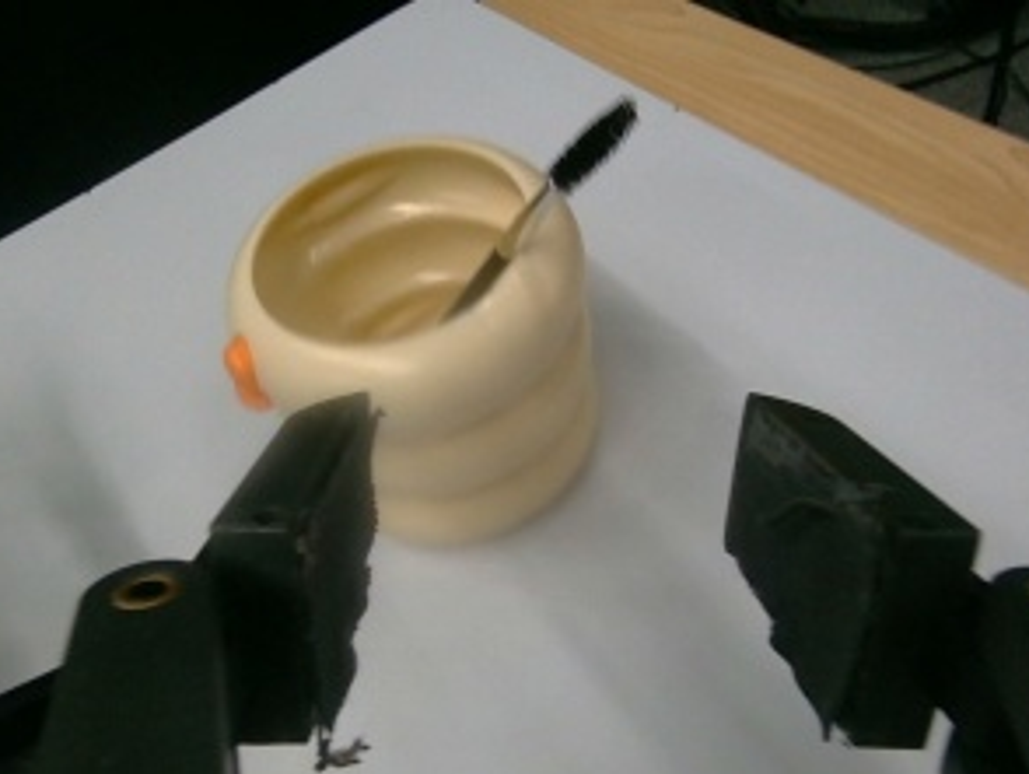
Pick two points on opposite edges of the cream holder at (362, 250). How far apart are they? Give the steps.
True size ≈ 12.4 cm
Opposite edges: (390, 143), (428, 540)
Size in pixels = sqrt((428 - 390)^2 + (540 - 143)^2) = 399 px
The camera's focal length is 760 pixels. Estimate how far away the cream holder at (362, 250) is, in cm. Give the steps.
Distance = focal length * true size / size in pixels = 760 * 12.4 / 399 = 23.6 cm
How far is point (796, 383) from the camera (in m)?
0.271
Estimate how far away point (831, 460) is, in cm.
8.0
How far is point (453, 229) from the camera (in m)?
0.254
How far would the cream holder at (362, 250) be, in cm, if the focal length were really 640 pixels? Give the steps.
Distance = focal length * true size / size in pixels = 640 * 12.4 / 399 = 19.9 cm
